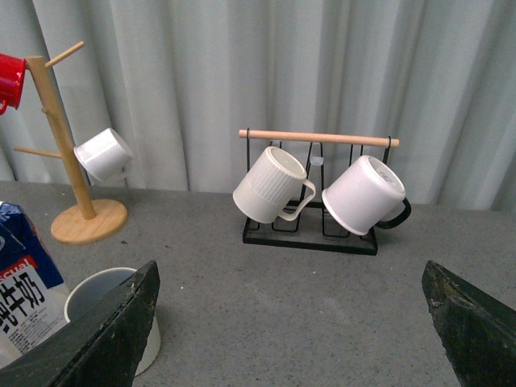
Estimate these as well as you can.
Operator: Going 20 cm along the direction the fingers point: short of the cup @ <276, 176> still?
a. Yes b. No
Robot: a
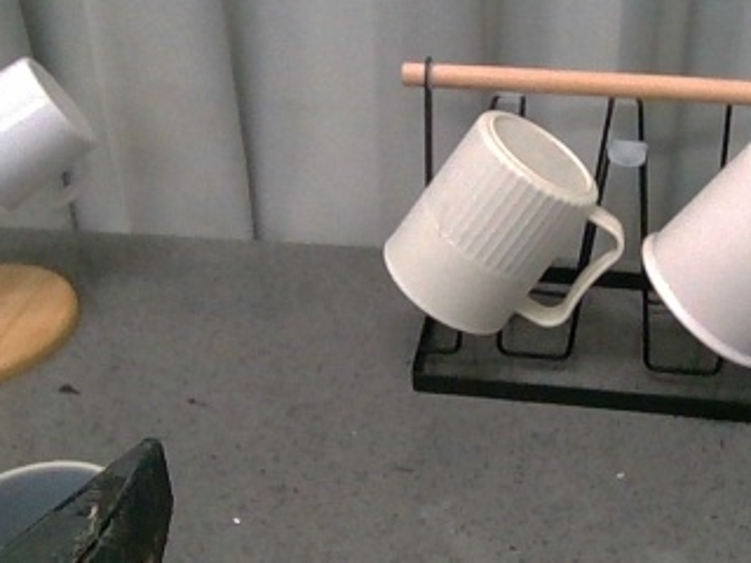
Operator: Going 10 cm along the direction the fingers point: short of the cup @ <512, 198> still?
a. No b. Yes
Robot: b
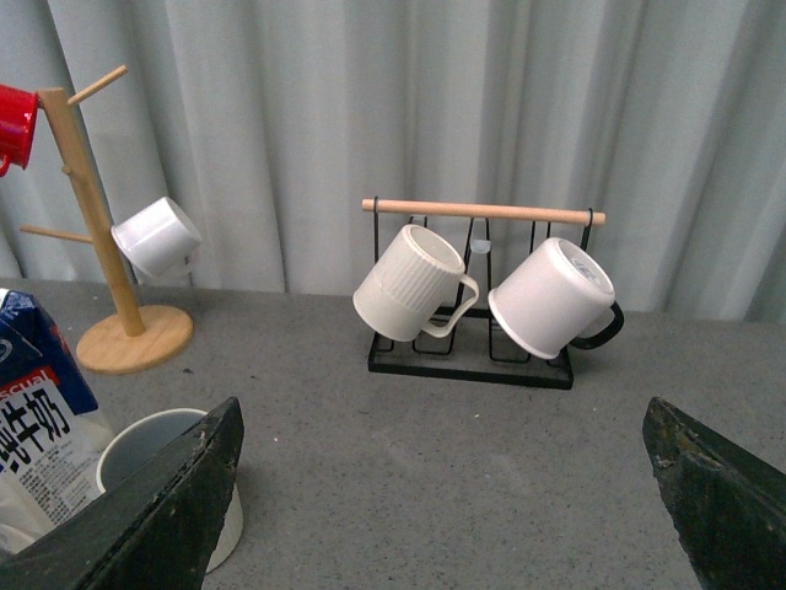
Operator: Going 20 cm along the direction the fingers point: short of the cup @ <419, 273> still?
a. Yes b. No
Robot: a
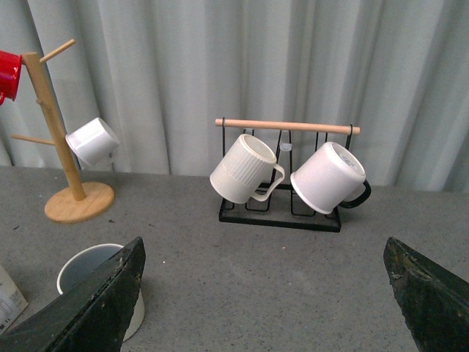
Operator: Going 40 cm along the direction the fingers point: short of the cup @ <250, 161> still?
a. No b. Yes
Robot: a
